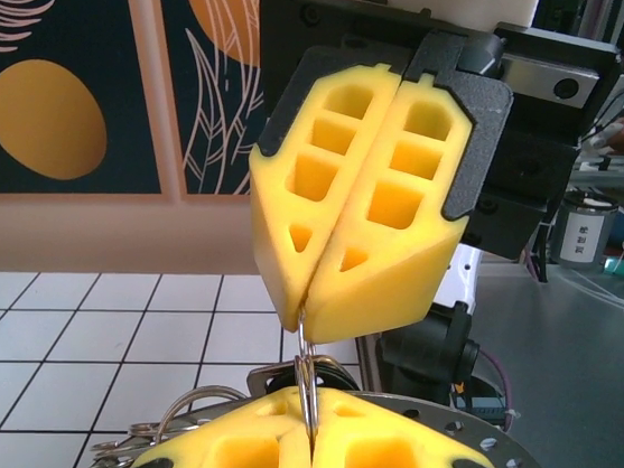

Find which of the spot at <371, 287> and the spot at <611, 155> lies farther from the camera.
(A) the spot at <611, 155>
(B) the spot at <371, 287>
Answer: A
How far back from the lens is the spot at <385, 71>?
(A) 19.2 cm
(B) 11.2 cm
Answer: B
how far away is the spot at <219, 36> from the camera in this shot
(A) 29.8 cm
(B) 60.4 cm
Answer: B
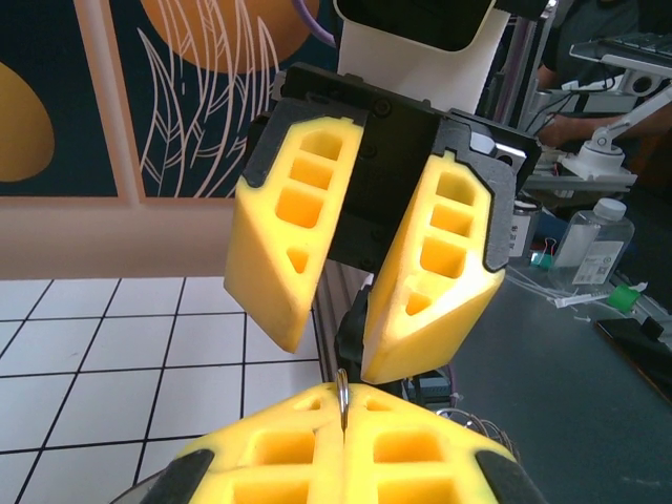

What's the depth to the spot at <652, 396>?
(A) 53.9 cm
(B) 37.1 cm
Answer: A
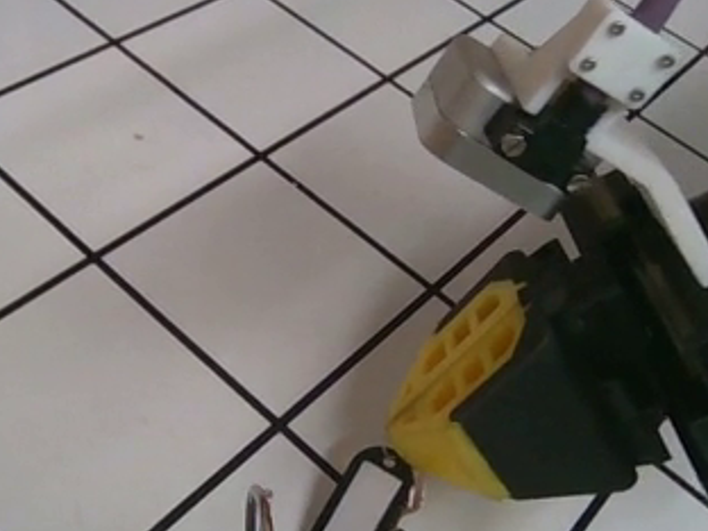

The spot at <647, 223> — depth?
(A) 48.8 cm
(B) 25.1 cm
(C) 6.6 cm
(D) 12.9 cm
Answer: B
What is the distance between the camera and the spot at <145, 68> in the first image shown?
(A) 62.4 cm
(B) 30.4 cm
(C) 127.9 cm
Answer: A
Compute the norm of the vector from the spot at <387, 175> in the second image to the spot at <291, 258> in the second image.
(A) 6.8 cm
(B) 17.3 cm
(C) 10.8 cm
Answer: A
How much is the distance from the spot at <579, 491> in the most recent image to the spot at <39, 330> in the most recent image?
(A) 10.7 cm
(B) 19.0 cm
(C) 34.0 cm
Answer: B
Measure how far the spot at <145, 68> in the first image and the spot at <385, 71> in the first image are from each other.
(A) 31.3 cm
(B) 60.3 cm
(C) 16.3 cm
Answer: B
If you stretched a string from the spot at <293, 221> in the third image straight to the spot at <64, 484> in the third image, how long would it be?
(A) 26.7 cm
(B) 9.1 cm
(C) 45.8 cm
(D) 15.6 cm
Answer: D
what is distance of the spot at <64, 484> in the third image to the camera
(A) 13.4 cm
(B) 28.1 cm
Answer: B
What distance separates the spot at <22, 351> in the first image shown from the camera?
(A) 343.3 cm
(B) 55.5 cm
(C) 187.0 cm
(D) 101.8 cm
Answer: B
